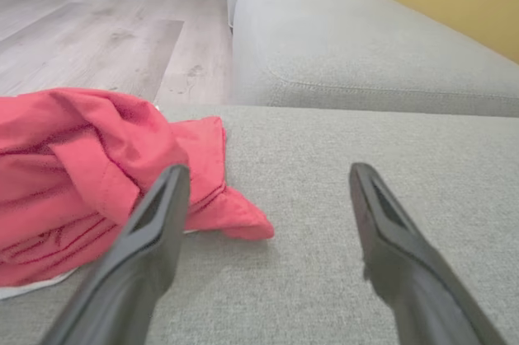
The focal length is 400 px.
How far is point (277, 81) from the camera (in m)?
0.647
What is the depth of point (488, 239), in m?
0.252
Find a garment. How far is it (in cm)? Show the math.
Position in the image: (44, 185)
Edges: (28, 93), (70, 274)
Size in pixels = sqrt((70 - 28)^2 + (274 - 93)^2) = 186 px
Real size: about 9.2 cm
Distance from the camera = focal length * real size / size in pixels = 400 * 9.2 / 186 = 19.8 cm
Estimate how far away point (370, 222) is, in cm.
8.9
